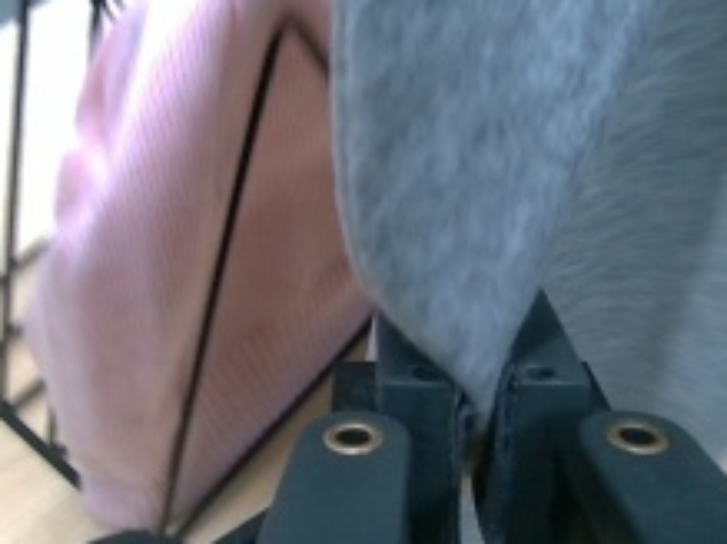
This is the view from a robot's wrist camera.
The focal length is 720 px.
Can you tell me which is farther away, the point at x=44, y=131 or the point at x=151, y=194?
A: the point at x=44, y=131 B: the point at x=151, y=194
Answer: A: the point at x=44, y=131
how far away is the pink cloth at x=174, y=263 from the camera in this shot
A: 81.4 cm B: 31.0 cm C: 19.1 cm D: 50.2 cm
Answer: C: 19.1 cm
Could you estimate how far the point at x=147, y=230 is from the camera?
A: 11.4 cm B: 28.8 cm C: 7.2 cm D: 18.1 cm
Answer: D: 18.1 cm
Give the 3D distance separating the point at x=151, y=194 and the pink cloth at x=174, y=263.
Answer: 2.4 cm
